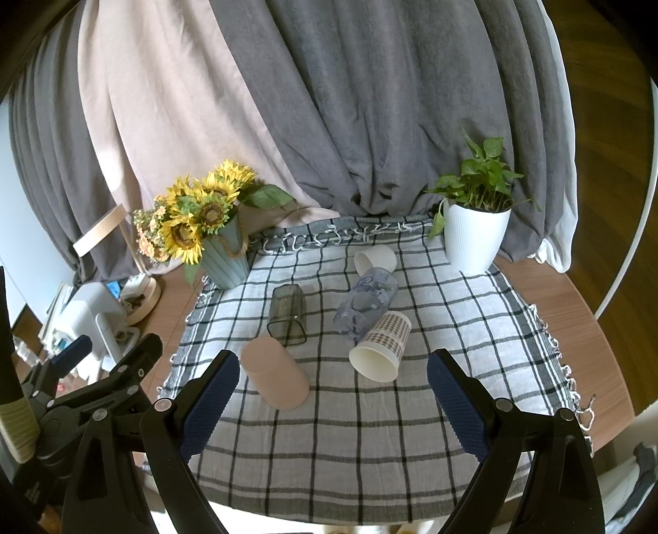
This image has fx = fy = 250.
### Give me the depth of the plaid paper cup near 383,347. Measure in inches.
12.5

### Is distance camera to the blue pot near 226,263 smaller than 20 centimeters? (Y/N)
N

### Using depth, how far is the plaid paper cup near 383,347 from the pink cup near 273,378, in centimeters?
14.5

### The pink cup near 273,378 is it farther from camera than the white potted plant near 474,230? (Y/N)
N

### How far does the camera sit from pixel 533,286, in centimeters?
41.7

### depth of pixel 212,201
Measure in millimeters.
399

